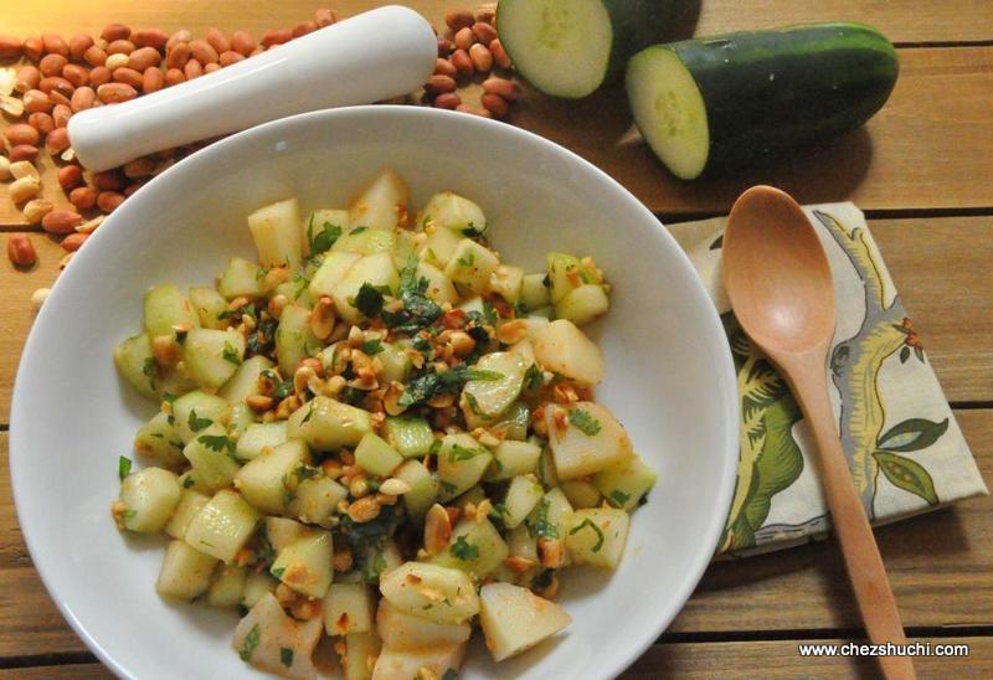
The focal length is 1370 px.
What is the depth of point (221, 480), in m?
0.431
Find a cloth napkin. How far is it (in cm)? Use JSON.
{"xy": [863, 400], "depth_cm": 48.4}
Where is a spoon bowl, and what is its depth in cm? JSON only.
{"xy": [778, 272], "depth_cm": 49.6}
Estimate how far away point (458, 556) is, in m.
0.417
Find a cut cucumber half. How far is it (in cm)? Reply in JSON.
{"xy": [669, 111], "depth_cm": 50.9}
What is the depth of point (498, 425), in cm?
43.4
